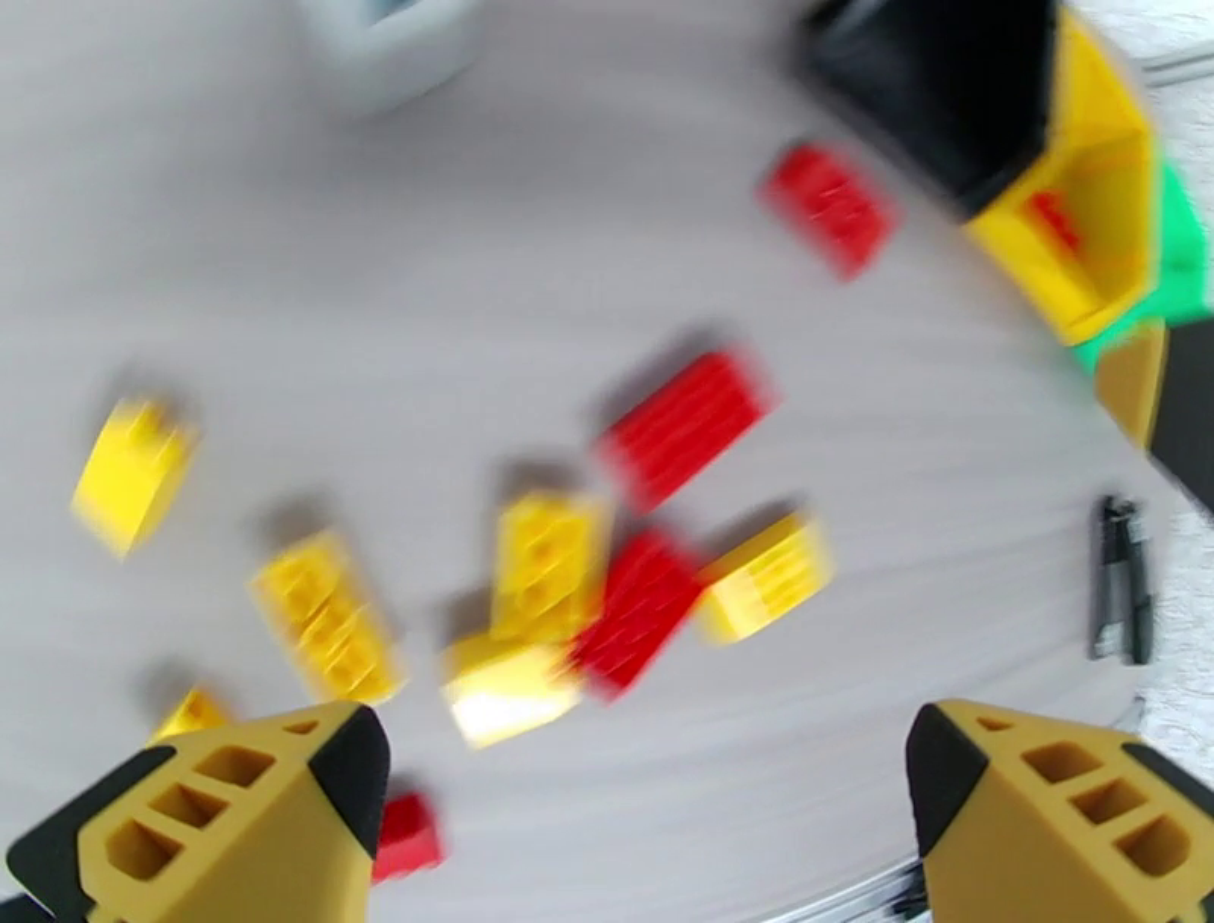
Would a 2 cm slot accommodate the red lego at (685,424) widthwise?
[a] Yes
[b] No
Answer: [b] No
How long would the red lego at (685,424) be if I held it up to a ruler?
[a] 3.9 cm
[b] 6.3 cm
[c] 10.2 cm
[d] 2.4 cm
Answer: [b] 6.3 cm
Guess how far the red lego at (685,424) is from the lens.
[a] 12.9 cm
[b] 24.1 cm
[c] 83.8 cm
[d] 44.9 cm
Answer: [b] 24.1 cm
